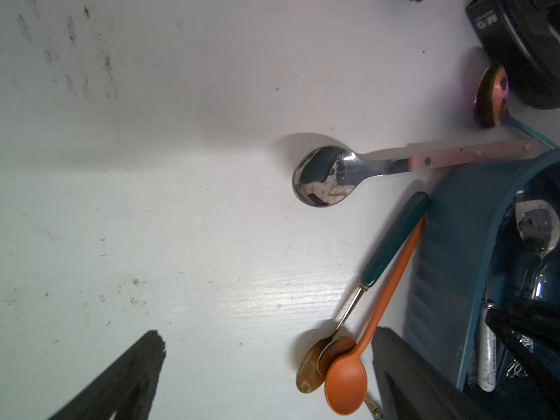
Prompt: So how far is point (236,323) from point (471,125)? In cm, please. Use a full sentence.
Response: The distance of point (236,323) from point (471,125) is about 24.3 centimeters.

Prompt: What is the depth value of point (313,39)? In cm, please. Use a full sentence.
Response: Point (313,39) is at a depth of 16.0 centimeters.

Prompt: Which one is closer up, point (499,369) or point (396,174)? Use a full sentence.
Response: Between point (499,369) and point (396,174), the lens is nearest to point (396,174).

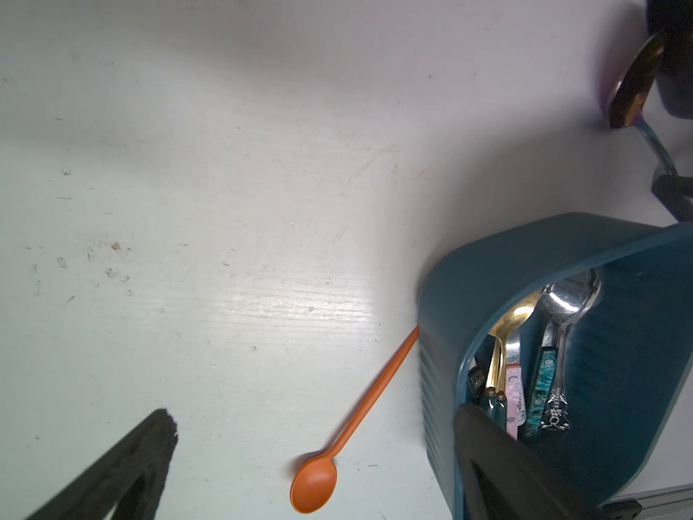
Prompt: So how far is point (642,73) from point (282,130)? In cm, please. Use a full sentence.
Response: The distance of point (642,73) from point (282,130) is about 20.1 centimeters.

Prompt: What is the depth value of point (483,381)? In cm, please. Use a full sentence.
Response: Point (483,381) is at a depth of 25.3 centimeters.

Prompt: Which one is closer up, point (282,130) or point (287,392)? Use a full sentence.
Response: Between point (282,130) and point (287,392), the lens is nearest to point (282,130).

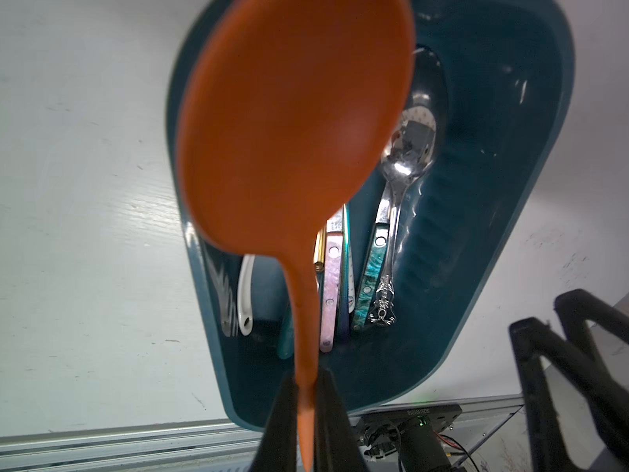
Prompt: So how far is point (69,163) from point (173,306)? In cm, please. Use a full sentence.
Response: The distance of point (69,163) from point (173,306) is about 10.6 centimeters.

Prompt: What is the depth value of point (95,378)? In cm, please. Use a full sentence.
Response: Point (95,378) is at a depth of 21.1 centimeters.

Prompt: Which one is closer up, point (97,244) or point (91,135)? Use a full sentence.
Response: Between point (97,244) and point (91,135), the lens is nearest to point (91,135).

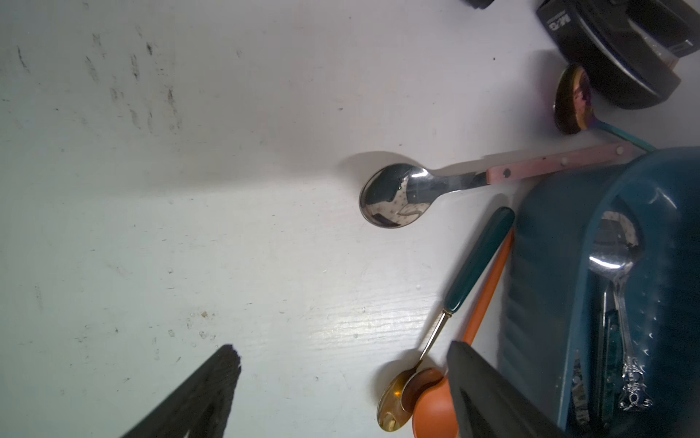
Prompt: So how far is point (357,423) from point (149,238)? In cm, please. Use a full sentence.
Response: The distance of point (357,423) from point (149,238) is about 21.0 centimeters.

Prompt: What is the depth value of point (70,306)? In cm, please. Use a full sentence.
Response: Point (70,306) is at a depth of 17.0 centimeters.

